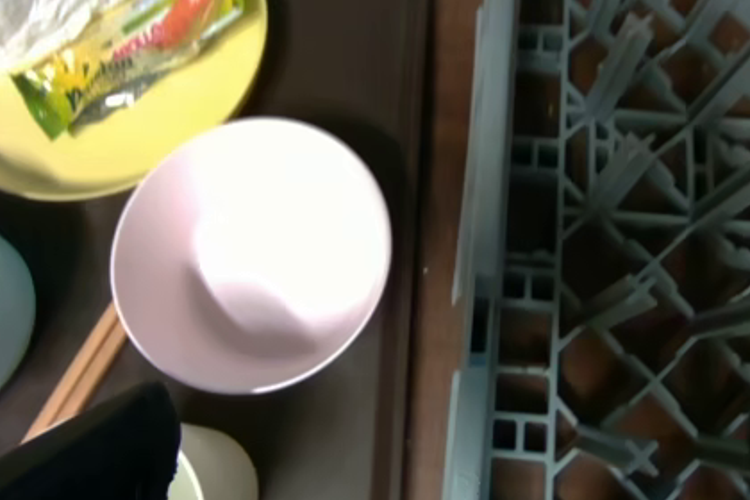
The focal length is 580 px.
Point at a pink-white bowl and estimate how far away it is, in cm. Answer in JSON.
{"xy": [252, 254], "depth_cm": 28.8}
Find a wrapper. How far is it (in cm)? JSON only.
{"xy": [136, 41], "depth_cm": 31.3}
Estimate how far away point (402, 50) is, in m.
0.326
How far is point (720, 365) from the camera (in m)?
0.271
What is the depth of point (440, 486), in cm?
26.0
